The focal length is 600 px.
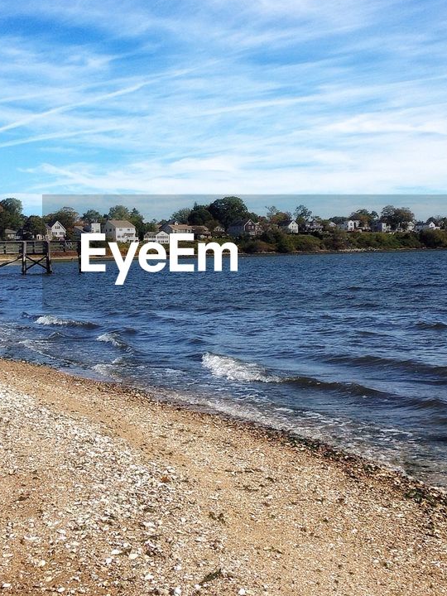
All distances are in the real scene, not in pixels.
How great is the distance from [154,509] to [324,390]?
34.3 ft

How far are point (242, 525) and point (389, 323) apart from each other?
1061 inches

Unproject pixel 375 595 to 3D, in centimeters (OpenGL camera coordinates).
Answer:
(164, -327, -715)

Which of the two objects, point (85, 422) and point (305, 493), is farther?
point (85, 422)

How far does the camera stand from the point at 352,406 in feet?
55.1

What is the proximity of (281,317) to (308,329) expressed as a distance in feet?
19.2

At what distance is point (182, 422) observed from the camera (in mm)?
14262

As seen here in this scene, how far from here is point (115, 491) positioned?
30.6 feet

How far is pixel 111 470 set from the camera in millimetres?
10268

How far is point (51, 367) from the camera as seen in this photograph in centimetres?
2073

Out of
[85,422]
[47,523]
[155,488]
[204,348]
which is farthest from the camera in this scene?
[204,348]

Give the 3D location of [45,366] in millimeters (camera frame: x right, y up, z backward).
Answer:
(-6270, -2419, -20984)

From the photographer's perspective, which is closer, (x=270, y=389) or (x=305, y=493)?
(x=305, y=493)

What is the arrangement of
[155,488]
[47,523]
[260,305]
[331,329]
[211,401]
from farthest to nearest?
[260,305] → [331,329] → [211,401] → [155,488] → [47,523]

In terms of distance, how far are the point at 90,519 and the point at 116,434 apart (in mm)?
4371

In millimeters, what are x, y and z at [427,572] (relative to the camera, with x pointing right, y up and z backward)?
(2420, -3289, -7851)

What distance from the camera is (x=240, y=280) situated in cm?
7837

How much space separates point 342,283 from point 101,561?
62195 millimetres

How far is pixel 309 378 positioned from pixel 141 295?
121ft

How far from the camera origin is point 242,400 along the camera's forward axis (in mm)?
17023

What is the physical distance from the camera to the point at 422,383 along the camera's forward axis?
1946cm

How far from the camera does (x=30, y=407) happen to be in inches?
555

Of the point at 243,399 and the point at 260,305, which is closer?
the point at 243,399
